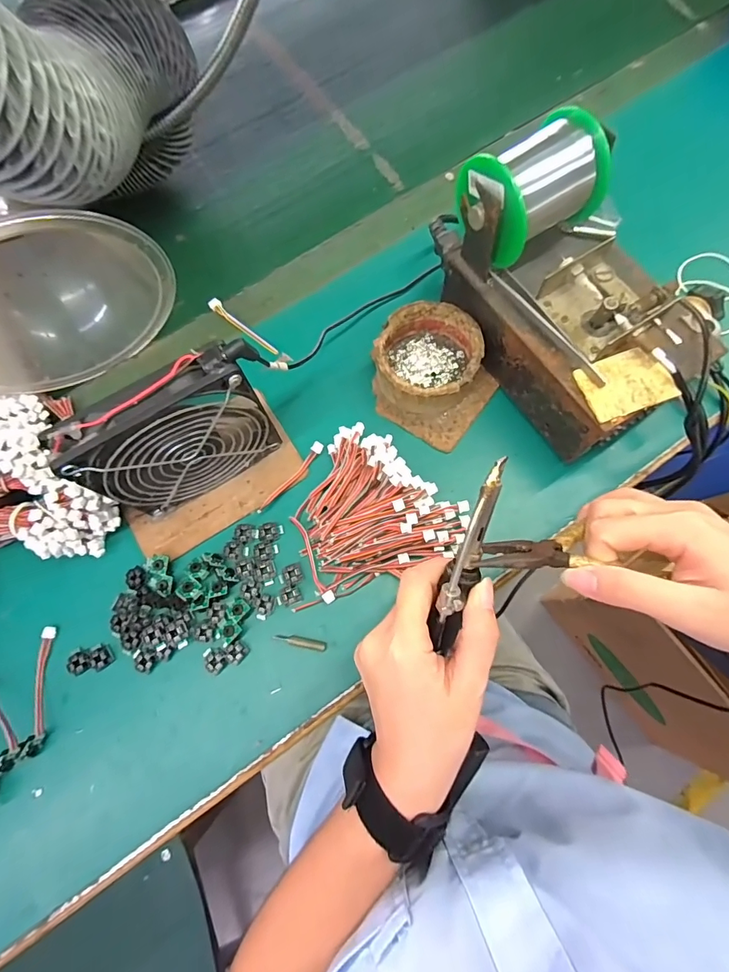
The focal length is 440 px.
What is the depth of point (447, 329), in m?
0.34
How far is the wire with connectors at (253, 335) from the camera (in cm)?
39.9
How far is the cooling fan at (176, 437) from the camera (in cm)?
30.3
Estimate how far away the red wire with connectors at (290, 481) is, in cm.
35.3
